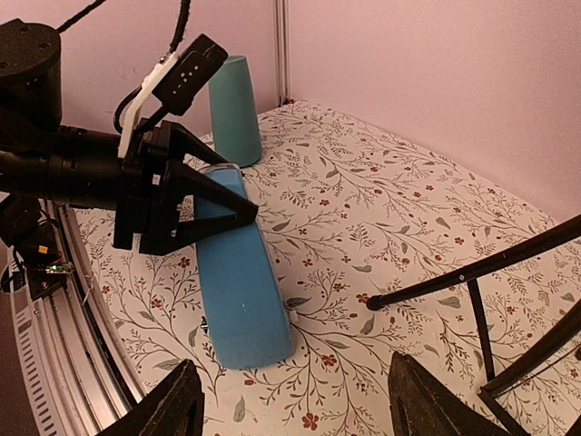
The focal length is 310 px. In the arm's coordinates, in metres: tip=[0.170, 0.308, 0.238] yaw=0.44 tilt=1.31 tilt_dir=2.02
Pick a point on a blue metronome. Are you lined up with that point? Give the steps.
Blue metronome: pixel (241, 301)
Spot straight below the gripper: below the picture
Gap right in the picture ≈ -0.047 m
Gap up in the picture ≈ 0.103 m
Picture right, in the arm's axes = (cos(yaw), sin(yaw)) = (cos(0.44), sin(0.44)) = (0.905, 0.426)
Picture up, in the arm's axes = (-sin(yaw), cos(yaw)) = (-0.426, 0.905)
Move = gap right × picture right + gap up × picture up = -0.047 × (0.905, 0.426) + 0.103 × (-0.426, 0.905) = (-0.086, 0.073) m
New position = tip + move = (0.170, 0.308) + (-0.086, 0.073) = (0.084, 0.381) m
Distance to move = √((-0.086)² + 0.073²) = 0.113 m
Lined up (within 0.02 m)? 0.113 ≥ 0.02, so no
